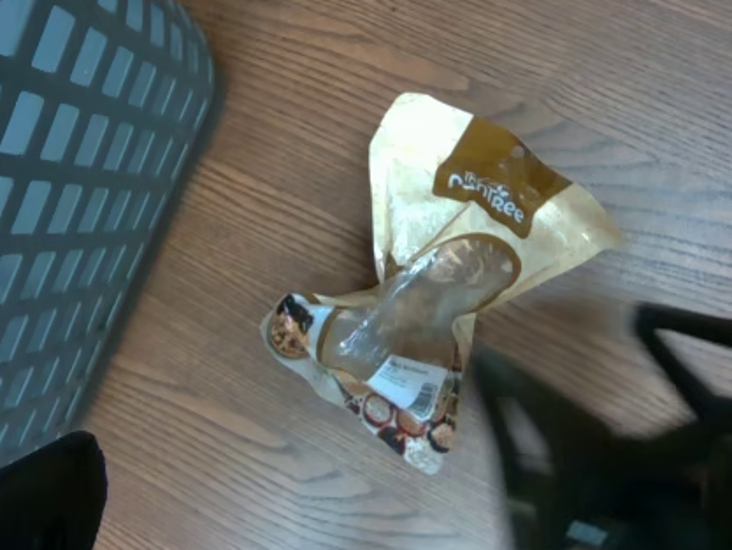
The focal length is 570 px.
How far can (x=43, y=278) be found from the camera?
32.1 cm

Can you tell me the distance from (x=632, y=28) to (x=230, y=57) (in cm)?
27.6

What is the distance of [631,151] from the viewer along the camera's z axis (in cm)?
35.8

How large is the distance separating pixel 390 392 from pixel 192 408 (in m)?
0.176

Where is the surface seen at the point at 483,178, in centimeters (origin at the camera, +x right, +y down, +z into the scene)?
(6.7, -5.5, 32.2)

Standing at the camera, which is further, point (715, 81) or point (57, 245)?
point (715, 81)

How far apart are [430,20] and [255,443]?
0.324 meters

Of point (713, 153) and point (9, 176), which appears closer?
point (9, 176)

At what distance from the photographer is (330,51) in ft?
1.307

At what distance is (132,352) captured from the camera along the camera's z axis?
441mm

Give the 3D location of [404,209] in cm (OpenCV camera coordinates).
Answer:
(2.2, -3.7, 32.3)

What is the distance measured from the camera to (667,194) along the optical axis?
35.4cm

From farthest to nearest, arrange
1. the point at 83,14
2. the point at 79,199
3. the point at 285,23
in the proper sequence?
the point at 285,23
the point at 79,199
the point at 83,14

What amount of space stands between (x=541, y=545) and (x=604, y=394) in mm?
237

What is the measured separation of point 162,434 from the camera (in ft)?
1.441

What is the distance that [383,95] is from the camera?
391 millimetres

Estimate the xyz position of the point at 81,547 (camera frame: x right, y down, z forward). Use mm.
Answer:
(-45, 43, 93)

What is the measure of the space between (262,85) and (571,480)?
0.348 metres

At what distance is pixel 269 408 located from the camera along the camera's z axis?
0.419 m

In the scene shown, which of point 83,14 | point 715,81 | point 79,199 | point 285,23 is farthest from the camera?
point 285,23

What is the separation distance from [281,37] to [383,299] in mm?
210

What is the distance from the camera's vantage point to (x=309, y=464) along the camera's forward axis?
1.360ft

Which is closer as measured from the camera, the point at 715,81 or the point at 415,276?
the point at 415,276
